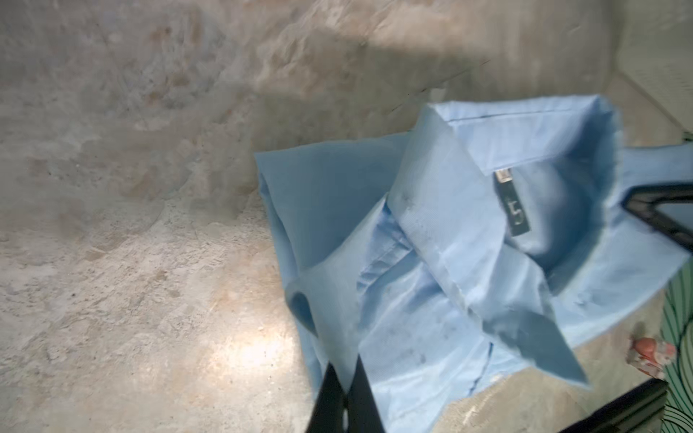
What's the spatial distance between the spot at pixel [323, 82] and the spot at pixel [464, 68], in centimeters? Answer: They're about 14.7 cm apart.
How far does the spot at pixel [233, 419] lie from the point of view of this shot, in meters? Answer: Looks like 0.176 m.
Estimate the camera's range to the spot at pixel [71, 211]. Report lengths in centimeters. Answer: About 13.5 cm.
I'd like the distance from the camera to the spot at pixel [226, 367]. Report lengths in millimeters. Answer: The spot at pixel [226, 367] sits about 171 mm away.
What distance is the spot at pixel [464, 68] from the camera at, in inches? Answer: Roughly 9.2 in.
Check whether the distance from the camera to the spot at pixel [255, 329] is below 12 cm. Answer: no
